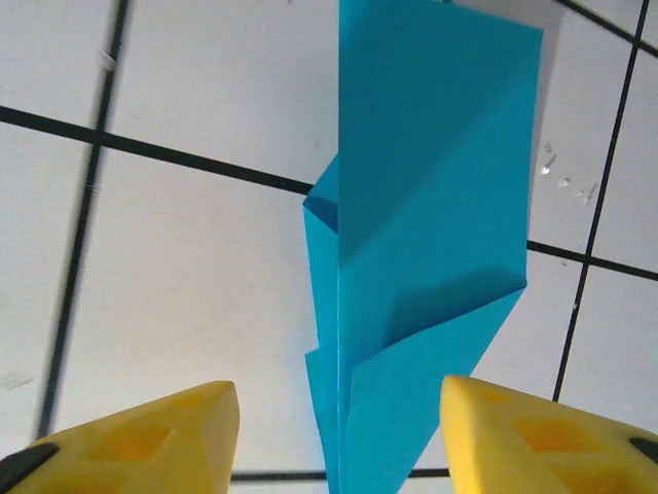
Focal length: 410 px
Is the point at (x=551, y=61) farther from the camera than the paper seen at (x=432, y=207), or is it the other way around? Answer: point at (x=551, y=61)
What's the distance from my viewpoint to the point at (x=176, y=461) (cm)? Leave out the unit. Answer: 6.2
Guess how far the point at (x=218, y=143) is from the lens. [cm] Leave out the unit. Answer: 12.4
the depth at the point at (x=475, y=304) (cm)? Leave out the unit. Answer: 15.6
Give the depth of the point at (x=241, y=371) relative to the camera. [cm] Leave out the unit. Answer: 13.4
